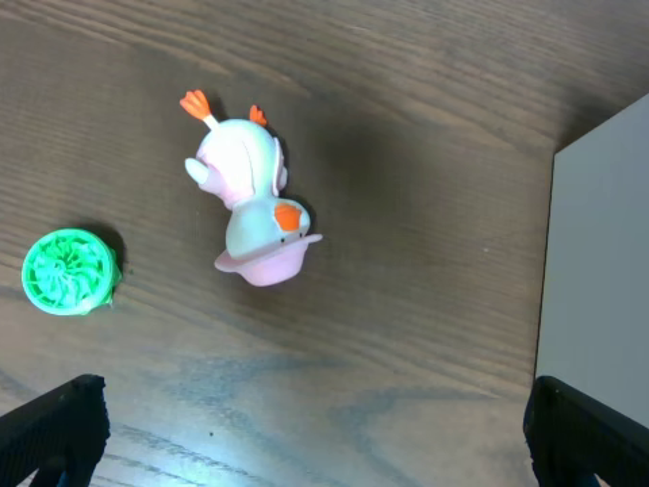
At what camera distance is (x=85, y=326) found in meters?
0.273

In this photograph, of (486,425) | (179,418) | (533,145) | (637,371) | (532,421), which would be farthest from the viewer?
(533,145)

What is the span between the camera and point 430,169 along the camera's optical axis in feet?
1.073

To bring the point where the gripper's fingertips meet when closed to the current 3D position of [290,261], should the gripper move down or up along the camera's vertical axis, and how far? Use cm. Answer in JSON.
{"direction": "up", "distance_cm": 2.3}

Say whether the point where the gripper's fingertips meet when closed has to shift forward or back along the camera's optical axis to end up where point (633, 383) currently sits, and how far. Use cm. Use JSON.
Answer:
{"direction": "forward", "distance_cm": 11.9}

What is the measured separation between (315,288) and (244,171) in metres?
0.092

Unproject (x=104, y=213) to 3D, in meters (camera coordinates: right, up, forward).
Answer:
(-0.148, 0.020, 0.289)

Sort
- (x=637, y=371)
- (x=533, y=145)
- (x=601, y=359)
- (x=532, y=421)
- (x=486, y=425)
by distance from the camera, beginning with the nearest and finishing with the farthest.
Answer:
1. (x=532, y=421)
2. (x=637, y=371)
3. (x=601, y=359)
4. (x=486, y=425)
5. (x=533, y=145)

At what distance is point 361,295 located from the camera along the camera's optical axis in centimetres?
30.0

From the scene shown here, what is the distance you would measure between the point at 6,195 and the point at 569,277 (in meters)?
0.378

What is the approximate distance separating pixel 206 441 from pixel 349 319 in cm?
11.8

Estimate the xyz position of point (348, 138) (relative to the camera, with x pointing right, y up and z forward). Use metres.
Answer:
(0.017, 0.077, 0.324)

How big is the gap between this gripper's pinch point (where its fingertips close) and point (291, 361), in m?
0.195

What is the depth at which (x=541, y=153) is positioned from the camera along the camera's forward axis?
34.2cm

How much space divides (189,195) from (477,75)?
24.1 centimetres

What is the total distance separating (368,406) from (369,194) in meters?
0.144

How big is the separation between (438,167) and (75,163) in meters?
0.258

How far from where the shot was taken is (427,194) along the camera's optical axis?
1.059ft

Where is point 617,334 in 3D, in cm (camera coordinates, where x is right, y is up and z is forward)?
(15.5, -4.8, 23.5)

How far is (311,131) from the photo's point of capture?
32.2 centimetres

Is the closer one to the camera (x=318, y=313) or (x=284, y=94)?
(x=318, y=313)

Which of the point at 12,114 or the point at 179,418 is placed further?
the point at 12,114

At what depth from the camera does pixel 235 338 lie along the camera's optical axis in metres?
0.283

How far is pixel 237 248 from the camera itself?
0.824 feet

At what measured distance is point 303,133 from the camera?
1.051 feet

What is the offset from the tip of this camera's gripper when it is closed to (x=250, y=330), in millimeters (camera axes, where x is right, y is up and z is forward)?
(-44, -23, 191)

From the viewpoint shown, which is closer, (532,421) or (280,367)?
(532,421)
